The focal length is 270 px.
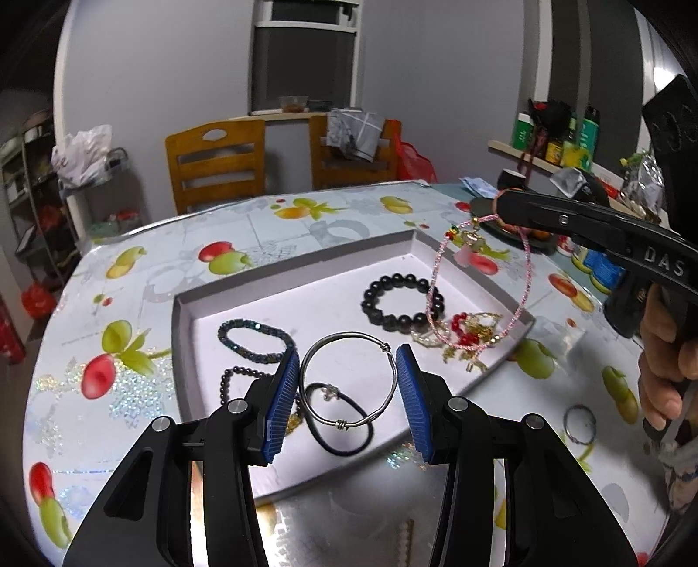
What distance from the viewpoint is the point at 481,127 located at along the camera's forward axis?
2.962 ft

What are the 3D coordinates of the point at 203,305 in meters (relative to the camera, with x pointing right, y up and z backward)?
(-0.142, -0.017, -0.234)

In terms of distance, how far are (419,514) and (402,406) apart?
8.5 cm

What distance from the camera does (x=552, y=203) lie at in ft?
0.330

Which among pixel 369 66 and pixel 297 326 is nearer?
pixel 297 326

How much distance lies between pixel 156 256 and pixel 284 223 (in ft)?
0.693

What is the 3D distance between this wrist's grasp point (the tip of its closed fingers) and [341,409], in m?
0.074

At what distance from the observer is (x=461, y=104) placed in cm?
94.4

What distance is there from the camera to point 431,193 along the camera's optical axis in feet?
1.896

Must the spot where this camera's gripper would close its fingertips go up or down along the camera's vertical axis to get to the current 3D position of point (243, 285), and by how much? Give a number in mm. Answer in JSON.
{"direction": "up", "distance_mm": 37}

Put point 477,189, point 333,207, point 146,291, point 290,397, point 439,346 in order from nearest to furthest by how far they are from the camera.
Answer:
point 290,397 → point 439,346 → point 146,291 → point 333,207 → point 477,189

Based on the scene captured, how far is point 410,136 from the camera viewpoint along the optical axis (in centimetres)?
129.9

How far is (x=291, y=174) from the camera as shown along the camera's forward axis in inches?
46.72

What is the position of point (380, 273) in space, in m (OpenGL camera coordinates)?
(0.036, 0.018, -0.315)

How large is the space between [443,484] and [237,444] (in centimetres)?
15.0

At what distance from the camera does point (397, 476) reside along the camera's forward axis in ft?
0.472

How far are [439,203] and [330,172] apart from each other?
70.5 centimetres

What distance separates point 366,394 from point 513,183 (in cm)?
70.1

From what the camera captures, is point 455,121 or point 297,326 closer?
point 297,326

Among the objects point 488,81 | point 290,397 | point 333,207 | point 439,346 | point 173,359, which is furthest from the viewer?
point 488,81

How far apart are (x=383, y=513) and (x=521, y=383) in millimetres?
166

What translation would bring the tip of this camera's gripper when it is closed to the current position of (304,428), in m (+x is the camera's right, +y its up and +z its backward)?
(-0.031, -0.062, -0.035)

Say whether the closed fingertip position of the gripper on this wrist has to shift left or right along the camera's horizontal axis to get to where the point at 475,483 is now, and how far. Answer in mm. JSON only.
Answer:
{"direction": "right", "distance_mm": 30}

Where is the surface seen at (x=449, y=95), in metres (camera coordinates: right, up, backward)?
(0.480, 0.922, -0.976)

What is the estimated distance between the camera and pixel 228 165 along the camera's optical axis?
912 mm

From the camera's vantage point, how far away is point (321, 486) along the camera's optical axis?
0.448 ft

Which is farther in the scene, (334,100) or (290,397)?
(334,100)
